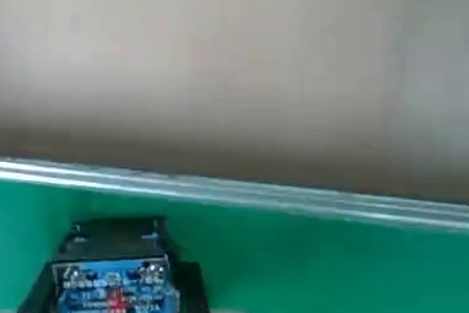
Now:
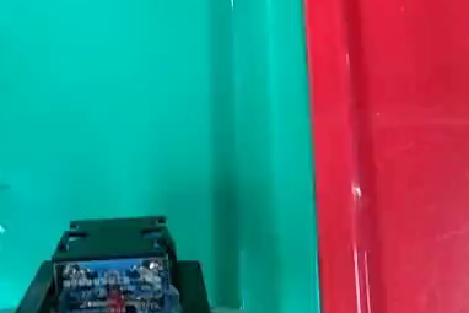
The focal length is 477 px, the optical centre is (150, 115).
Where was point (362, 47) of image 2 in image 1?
out of view
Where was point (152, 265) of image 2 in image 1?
moved
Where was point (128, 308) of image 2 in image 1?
moved
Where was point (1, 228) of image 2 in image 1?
out of view
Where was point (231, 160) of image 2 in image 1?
out of view
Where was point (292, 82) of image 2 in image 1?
out of view
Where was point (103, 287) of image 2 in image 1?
moved
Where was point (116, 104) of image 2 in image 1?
out of view
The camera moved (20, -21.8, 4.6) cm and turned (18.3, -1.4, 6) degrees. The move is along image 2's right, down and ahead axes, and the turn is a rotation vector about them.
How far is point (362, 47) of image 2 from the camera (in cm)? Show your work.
In image 1: out of view, so can't triangulate
Estimated depth ≈ 21.0 cm
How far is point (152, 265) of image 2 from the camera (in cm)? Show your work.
In image 1: it moved, so can't triangulate
Estimated depth ≈ 12.6 cm
